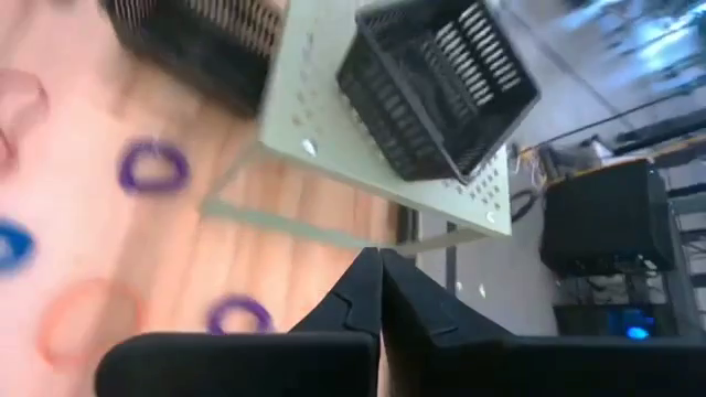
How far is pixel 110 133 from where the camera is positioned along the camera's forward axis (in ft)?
0.955

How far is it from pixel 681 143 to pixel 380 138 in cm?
344.4

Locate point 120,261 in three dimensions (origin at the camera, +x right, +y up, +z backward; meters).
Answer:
(-0.177, -0.046, -0.273)

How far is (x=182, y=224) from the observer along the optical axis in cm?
30.5

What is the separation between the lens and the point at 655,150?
2.733 meters

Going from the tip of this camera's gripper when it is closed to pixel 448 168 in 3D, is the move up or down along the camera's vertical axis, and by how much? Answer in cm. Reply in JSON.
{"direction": "up", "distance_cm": 3.9}

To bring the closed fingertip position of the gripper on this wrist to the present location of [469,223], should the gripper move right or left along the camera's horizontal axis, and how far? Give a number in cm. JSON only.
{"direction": "right", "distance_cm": 8.5}

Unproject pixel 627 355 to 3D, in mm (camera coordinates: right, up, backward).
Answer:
(26, -15, -34)

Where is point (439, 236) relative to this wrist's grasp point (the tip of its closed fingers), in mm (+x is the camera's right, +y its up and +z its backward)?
(83, -18, -263)

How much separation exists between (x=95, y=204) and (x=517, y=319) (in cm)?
205.4

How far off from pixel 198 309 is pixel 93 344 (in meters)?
0.073

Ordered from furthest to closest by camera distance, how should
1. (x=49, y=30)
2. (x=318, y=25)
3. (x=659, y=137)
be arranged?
1. (x=659, y=137)
2. (x=49, y=30)
3. (x=318, y=25)

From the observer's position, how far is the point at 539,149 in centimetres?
248.4

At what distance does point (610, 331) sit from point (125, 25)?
244.6cm

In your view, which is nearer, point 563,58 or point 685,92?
point 563,58

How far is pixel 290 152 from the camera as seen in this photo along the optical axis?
8.11 inches

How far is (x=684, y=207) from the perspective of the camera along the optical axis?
212.0 cm

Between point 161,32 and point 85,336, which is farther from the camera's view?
point 161,32

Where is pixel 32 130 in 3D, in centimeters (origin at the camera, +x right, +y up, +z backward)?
(-23.6, 5.3, -26.3)

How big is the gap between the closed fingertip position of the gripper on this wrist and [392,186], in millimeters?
139

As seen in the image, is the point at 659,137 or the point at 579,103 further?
the point at 579,103

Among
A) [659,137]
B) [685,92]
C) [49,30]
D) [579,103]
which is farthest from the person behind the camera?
[685,92]

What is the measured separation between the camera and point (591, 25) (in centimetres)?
370.9

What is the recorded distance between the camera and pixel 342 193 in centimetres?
40.9

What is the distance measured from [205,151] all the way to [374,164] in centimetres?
17.8

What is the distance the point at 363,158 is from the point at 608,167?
7.702ft

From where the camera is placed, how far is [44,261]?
0.814 ft
